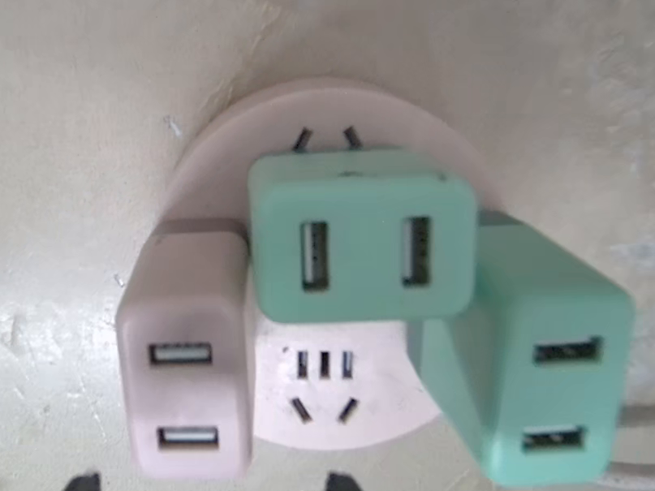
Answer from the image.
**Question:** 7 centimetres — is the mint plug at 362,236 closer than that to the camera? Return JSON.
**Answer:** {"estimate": false}

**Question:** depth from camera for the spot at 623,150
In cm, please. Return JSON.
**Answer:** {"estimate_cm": 18.4}

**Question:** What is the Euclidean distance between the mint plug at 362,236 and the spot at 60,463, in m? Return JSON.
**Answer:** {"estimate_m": 0.166}

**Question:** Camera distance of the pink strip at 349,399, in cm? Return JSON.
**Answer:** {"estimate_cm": 16.8}

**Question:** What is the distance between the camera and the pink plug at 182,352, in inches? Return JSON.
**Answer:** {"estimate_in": 4.2}

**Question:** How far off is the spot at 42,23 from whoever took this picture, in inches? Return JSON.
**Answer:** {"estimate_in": 5.8}

